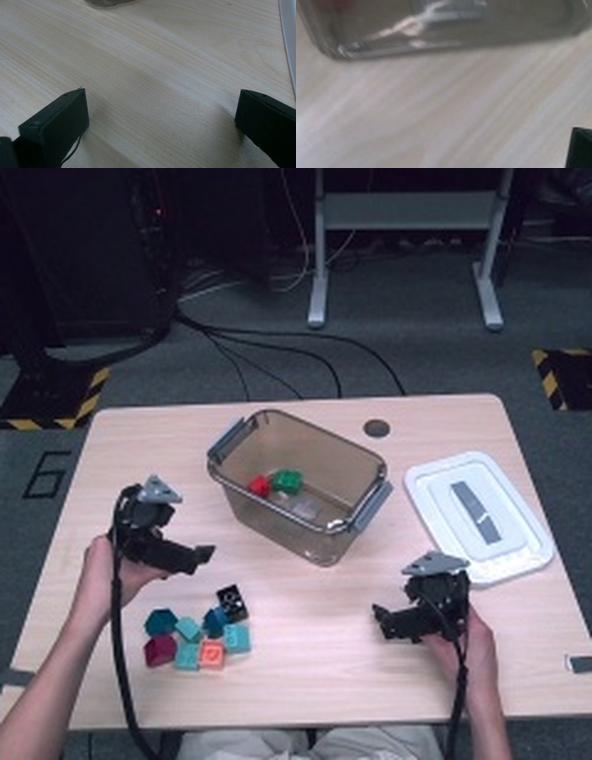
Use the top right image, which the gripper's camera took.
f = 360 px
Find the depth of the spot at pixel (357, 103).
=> 223 millimeters
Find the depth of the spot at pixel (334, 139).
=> 209 millimeters
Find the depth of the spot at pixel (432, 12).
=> 264 millimeters
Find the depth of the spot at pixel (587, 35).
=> 276 millimeters
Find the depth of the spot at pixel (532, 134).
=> 231 millimeters
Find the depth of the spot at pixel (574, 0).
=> 288 millimeters
